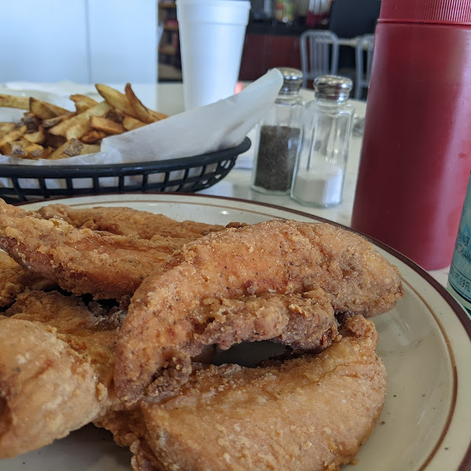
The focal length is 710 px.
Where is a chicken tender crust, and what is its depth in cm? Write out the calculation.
Location: (244, 276)
Edges: (119, 335), (371, 246)
Span in the image = sqrt((371 - 119)^2 + (335 - 246)^2) = 267 px
Physical span ≈ 12.4 cm
Depth = focal length * physical span / span in the image = 710 * 12.4 / 267 = 33.0 cm
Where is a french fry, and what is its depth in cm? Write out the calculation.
Location: (80, 120)
Edges: (52, 133), (109, 105)
Span in the image = sqrt((109 - 52)^2 + (133 - 105)^2) = 64 px
Physical span ≈ 4.6 cm
Depth = focal length * physical span / span in the image = 710 * 4.6 / 64 = 51.0 cm
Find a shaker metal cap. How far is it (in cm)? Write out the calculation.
Location: (333, 87)
Edges: (314, 85), (351, 89)
Span in the image = sqrt((351 - 314)^2 + (89 - 85)^2) = 37 px
Physical span ≈ 2.7 cm
Depth = focal length * physical span / span in the image = 710 * 2.7 / 37 = 51.8 cm
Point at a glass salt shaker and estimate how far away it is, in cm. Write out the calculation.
Location: (324, 144)
Edges: (315, 206), (335, 75)
Span in the image = sqrt((335 - 315)^2 + (206 - 75)^2) = 133 px
Physical span ≈ 9.9 cm
Depth = focal length * physical span / span in the image = 710 * 9.9 / 133 = 52.8 cm
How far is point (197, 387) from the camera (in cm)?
32.1
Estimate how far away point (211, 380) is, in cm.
32.5
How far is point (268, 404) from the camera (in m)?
0.32
